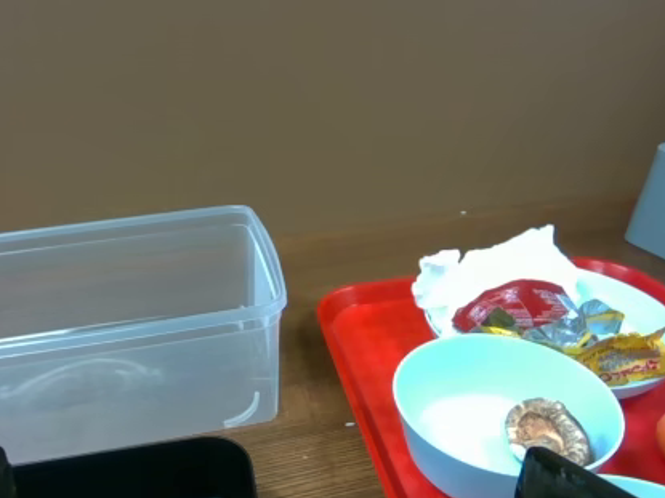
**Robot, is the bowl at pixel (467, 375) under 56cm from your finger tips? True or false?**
True

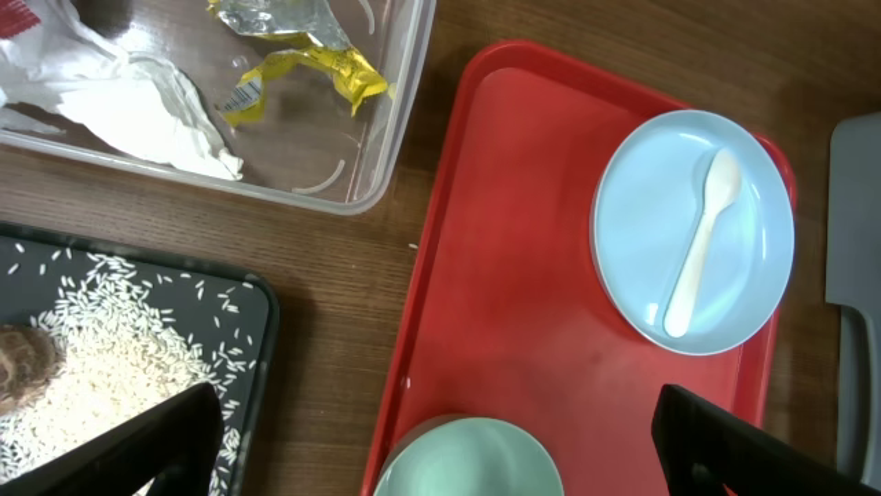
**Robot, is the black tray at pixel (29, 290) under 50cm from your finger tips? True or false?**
True

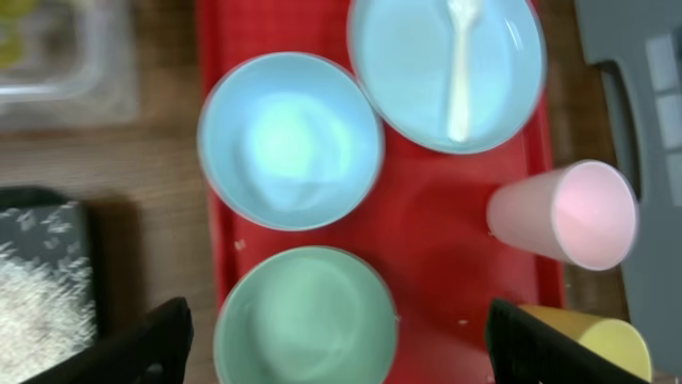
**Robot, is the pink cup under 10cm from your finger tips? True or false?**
False

